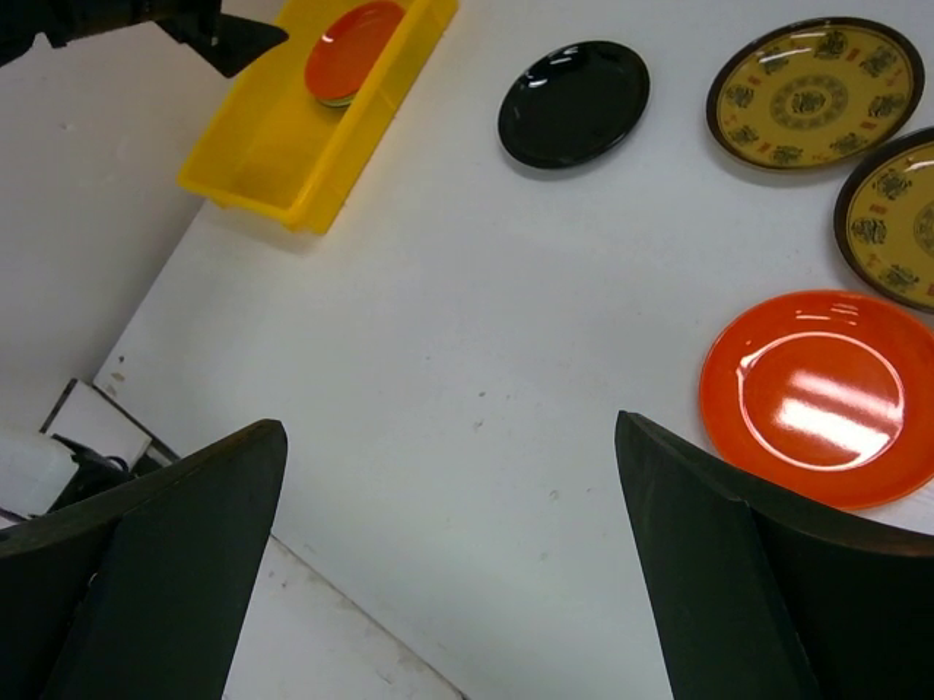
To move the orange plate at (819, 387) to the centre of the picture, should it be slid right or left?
left
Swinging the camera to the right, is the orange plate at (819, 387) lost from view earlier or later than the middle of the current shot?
later
